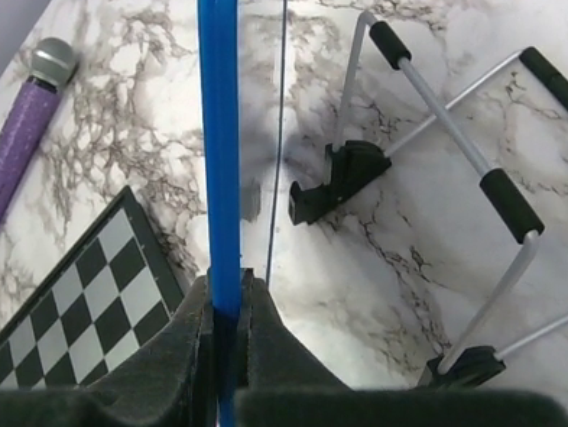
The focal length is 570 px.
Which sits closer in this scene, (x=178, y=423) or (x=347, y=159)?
(x=178, y=423)

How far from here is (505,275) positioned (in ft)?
0.986

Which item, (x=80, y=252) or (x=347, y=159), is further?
(x=80, y=252)

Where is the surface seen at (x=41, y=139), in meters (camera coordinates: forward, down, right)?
(0.663, -0.088, -0.290)

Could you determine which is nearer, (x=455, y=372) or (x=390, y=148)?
(x=455, y=372)

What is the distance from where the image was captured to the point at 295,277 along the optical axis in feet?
1.273

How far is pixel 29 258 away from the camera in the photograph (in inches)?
23.43

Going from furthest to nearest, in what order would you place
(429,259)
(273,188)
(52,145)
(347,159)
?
(52,145), (273,188), (347,159), (429,259)

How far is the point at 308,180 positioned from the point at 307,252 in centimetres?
5.4

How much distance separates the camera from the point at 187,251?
45.7cm

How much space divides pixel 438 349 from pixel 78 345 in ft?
0.974

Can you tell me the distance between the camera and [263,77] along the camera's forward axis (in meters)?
0.466

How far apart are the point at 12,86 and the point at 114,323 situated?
18.90 inches

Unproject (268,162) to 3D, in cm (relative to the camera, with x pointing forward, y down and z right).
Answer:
(43.6, -3.9, -1.3)

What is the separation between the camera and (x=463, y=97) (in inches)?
14.07

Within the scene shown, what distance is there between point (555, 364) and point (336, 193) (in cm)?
16.0

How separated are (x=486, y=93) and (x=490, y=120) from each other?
2.0 cm

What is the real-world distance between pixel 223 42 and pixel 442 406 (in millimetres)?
73

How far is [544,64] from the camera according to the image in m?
0.333

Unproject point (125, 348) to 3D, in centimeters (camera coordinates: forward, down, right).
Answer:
(43.0, 10.3, -12.2)

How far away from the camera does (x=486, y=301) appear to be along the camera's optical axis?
0.310 m

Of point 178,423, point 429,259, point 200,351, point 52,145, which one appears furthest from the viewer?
point 52,145

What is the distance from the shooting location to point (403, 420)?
1.29 inches
